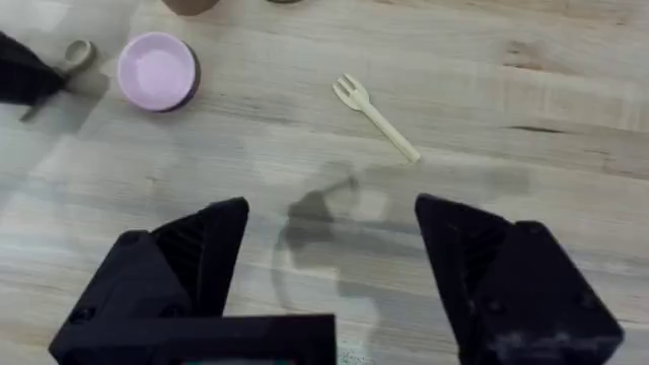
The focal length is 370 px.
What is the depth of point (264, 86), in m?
0.375
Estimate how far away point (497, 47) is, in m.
0.367
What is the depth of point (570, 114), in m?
0.363
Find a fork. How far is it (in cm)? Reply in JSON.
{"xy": [375, 116], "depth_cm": 36.3}
